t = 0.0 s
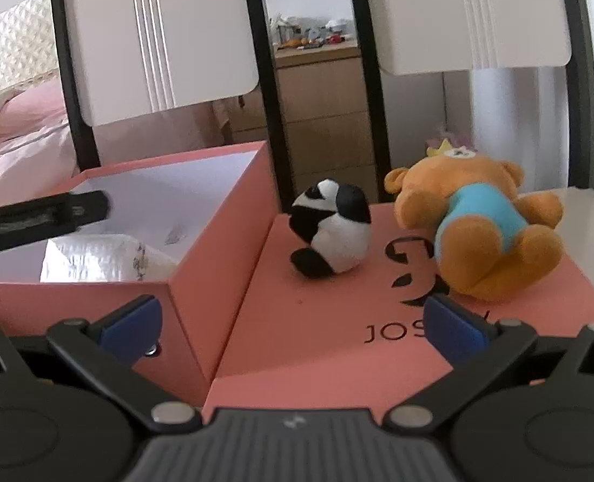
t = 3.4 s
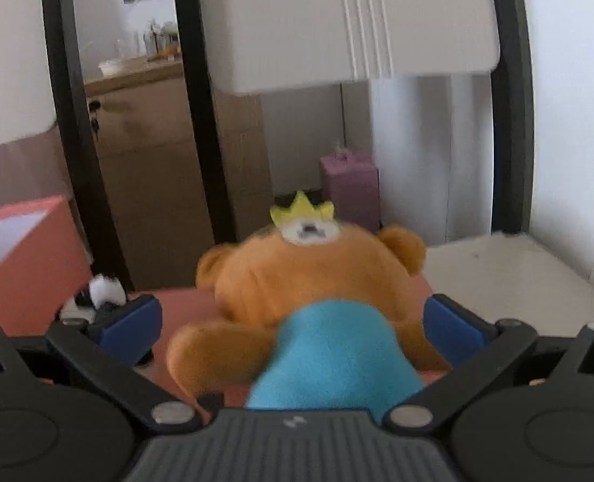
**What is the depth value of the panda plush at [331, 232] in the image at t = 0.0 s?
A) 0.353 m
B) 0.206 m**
A) 0.353 m

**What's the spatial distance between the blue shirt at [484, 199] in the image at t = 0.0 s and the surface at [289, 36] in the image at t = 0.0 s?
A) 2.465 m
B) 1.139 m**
B) 1.139 m

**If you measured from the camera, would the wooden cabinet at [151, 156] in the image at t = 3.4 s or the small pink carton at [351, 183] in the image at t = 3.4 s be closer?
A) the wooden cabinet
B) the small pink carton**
A) the wooden cabinet

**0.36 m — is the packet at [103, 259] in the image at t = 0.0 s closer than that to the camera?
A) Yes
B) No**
A) Yes

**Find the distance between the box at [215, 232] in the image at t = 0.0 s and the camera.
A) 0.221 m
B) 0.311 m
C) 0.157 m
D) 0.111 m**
B) 0.311 m

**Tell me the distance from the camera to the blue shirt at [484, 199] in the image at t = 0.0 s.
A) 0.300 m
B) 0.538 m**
A) 0.300 m

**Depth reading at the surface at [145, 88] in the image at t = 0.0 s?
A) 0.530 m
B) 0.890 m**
A) 0.530 m

